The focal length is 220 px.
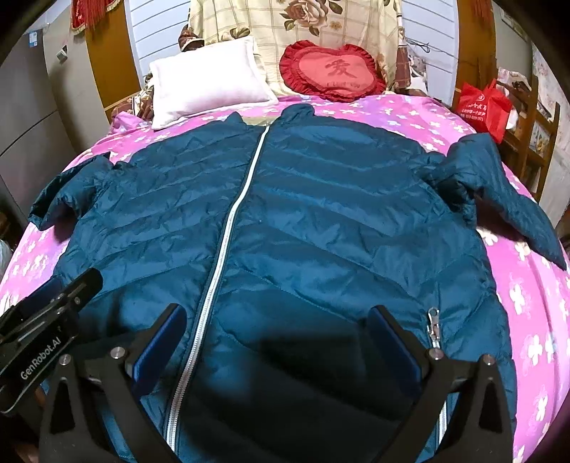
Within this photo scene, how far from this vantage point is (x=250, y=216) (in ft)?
0.677

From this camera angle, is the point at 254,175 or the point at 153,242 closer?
the point at 153,242

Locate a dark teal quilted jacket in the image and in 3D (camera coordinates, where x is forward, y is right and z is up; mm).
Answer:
(320, 221), at (188, 40, 19)

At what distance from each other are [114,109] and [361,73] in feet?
3.541

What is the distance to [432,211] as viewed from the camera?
190mm

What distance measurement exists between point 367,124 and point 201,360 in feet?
1.413

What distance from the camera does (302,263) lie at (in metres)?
0.159

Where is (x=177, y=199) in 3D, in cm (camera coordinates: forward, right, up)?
(24.8, -12.2, 5.4)

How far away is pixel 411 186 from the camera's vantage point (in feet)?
0.712

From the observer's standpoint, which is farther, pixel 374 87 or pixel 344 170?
pixel 374 87

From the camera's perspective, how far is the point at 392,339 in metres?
0.080

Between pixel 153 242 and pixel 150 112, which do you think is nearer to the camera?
pixel 153 242

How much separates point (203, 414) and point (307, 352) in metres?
0.076

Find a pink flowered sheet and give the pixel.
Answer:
(527, 291)

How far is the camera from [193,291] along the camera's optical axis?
160mm

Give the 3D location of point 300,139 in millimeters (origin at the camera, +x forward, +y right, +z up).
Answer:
(321, 41, 168)

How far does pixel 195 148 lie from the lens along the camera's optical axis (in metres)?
0.337

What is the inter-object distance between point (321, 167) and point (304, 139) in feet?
0.294

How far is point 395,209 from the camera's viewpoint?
7.62 inches
